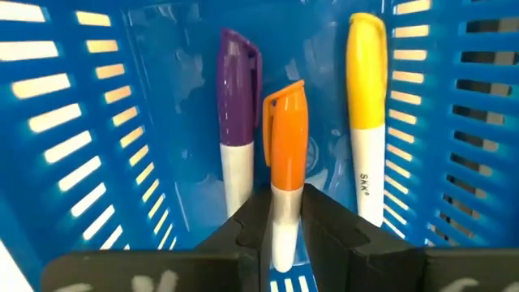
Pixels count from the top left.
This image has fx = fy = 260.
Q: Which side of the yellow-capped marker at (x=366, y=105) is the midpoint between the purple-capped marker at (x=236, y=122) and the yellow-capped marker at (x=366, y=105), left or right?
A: left
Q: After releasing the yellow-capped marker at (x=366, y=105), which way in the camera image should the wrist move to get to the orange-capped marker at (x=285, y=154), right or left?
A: left
